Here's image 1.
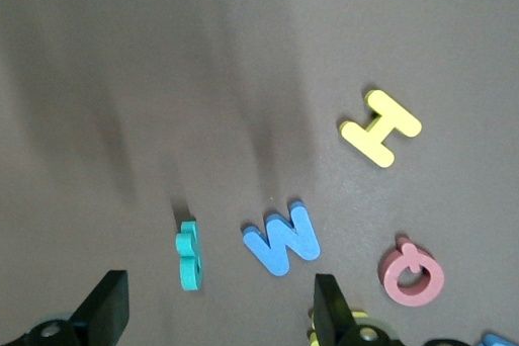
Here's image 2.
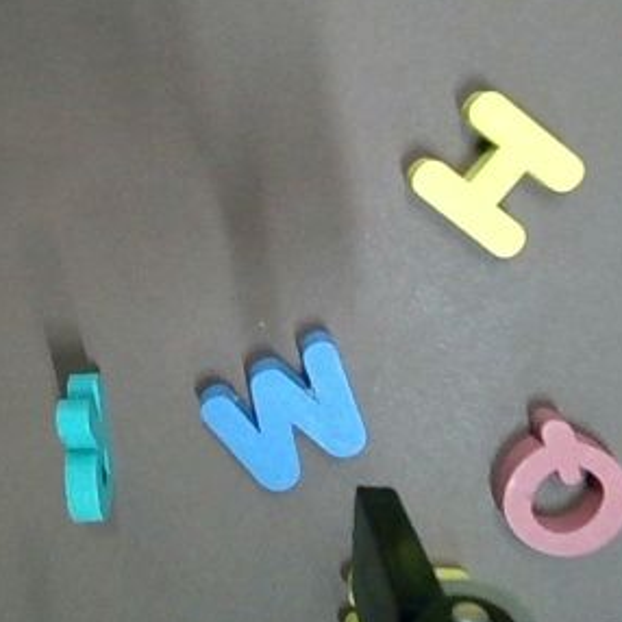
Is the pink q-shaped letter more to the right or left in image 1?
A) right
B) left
A) right
